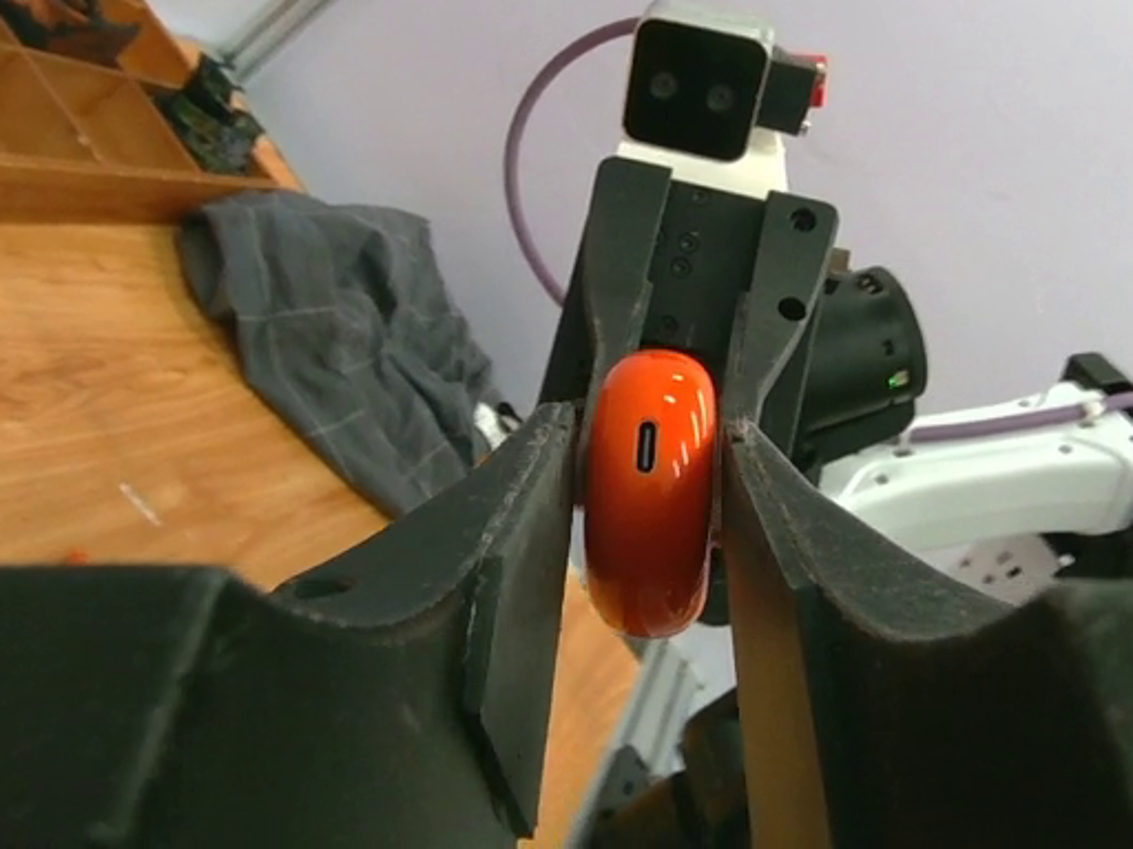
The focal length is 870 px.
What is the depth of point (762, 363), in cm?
20.2
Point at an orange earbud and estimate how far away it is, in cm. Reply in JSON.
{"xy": [649, 467], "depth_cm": 12.9}
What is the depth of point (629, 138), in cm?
27.3
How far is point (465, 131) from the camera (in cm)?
87.4
